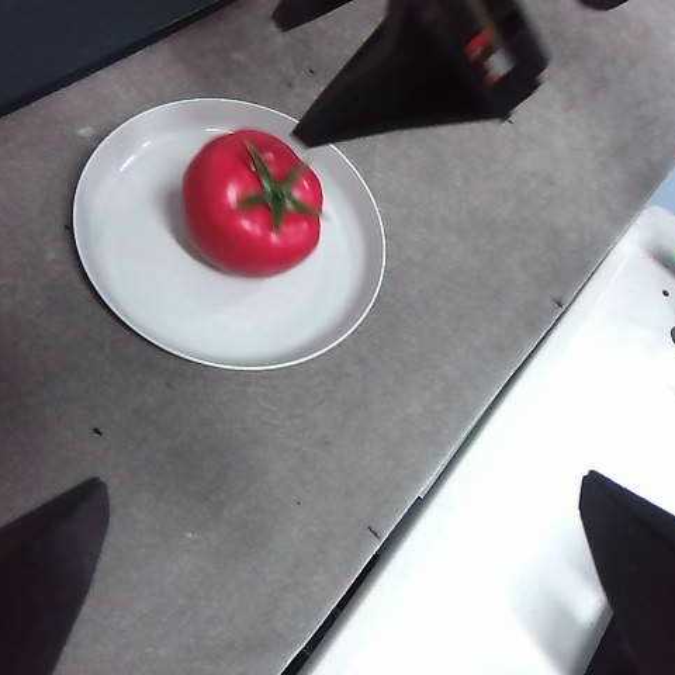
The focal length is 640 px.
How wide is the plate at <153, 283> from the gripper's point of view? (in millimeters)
188 mm
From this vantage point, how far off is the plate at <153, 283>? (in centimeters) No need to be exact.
37 cm
